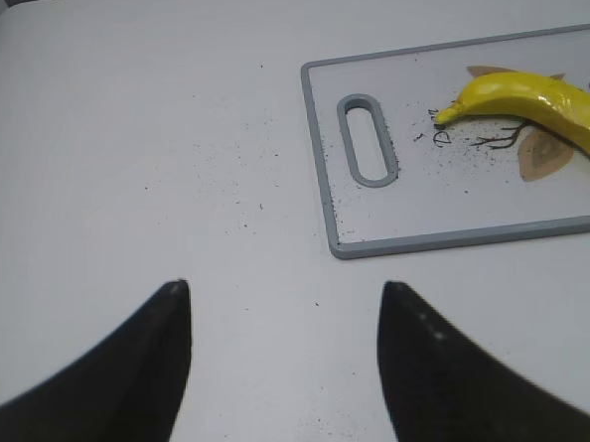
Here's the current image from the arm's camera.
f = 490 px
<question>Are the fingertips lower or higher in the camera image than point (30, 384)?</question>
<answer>Higher.</answer>
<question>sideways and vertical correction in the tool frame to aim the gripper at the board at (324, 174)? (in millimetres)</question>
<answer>Right 38 mm and down 61 mm.</answer>
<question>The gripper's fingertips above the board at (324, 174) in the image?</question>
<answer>No.</answer>
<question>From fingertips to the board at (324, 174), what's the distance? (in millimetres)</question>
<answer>Approx. 302 mm.</answer>
